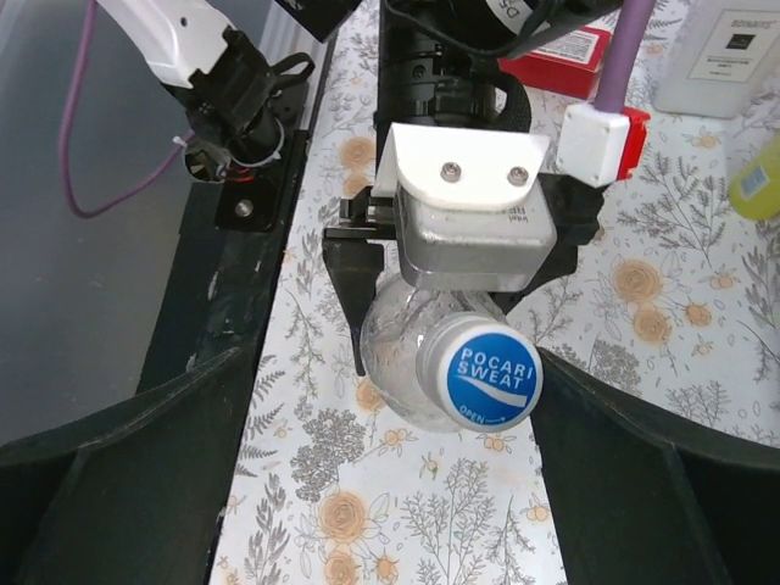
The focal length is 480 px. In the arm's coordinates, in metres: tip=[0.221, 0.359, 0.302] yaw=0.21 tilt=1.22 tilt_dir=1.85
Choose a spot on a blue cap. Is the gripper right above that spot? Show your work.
Blue cap: at (490, 377)
Going straight down, the gripper lands at: (396, 370)
Offset right in the picture ≈ 0.031 m
Offset up in the picture ≈ -0.009 m
Picture right, in the arm's axes = (cos(yaw), sin(yaw)) = (cos(0.21), sin(0.21)) = (0.978, 0.208)
Picture up, in the arm's axes = (-sin(yaw), cos(yaw)) = (-0.208, 0.978)
Move = offset right · picture right + offset up · picture up = 0.031 · (0.978, 0.208) + (-0.009) · (-0.208, 0.978) = (0.032, -0.002) m
Goal = tip + move = (0.221, 0.359) + (0.032, -0.002) = (0.253, 0.357) m
Length of the move = √(0.032² + (-0.002)²) = 0.032 m
Lined up (within 0.02 m)? 0.032 ≥ 0.02, so no
